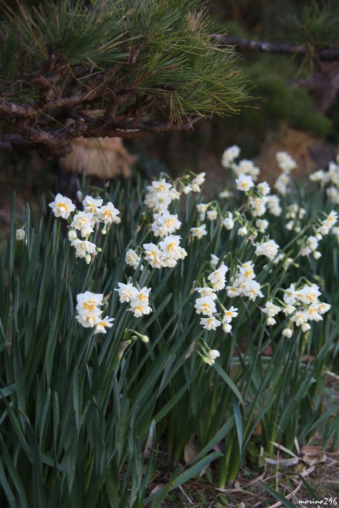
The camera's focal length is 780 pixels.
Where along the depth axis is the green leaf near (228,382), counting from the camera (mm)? Depth: 1183 mm.
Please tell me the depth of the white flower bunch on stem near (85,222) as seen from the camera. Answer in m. I'd say 1.051 m.
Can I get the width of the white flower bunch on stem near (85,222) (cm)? It measures about 9.6 cm.
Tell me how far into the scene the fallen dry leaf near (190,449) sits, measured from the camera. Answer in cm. That's 128.1 cm.
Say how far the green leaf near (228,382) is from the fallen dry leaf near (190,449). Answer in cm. 16.9 cm
